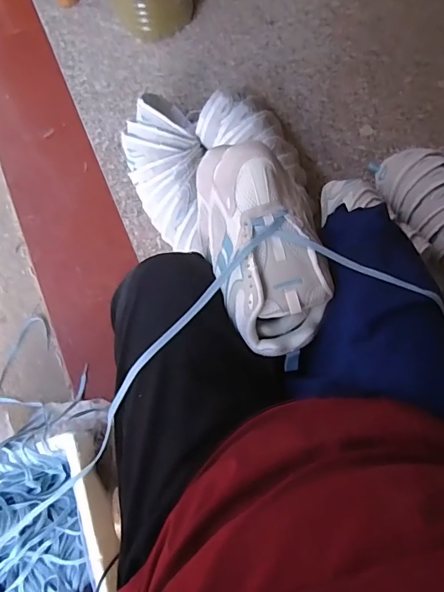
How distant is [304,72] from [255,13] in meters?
0.234

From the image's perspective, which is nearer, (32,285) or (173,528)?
(173,528)

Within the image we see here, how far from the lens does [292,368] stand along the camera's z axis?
0.486 metres

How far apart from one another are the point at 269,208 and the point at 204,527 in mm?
314

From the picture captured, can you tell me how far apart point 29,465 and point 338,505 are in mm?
605

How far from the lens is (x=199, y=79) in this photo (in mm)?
1136

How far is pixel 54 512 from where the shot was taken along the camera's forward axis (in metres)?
0.738

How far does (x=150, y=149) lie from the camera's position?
0.903 metres

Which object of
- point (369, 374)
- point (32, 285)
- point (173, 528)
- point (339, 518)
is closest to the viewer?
point (339, 518)

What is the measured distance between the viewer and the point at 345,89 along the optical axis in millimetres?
1103

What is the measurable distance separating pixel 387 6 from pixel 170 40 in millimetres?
594

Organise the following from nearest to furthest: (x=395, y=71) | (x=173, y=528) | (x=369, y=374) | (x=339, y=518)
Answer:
(x=339, y=518) < (x=173, y=528) < (x=369, y=374) < (x=395, y=71)

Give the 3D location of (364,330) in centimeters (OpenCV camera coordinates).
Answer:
(14.5, 3.6, 42.4)

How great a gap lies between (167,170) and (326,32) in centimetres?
65.2

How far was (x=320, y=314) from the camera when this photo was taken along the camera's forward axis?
1.580 feet

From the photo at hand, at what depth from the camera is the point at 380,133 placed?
105.5 centimetres

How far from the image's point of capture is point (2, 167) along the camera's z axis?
3.532 feet

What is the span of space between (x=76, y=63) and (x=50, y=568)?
1.126m

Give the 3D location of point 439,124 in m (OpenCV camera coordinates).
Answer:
(0.542, -0.418, 1.060)

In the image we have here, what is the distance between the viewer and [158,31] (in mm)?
1186

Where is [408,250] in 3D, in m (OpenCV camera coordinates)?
(0.227, -0.053, 0.513)

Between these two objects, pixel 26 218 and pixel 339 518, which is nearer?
pixel 339 518
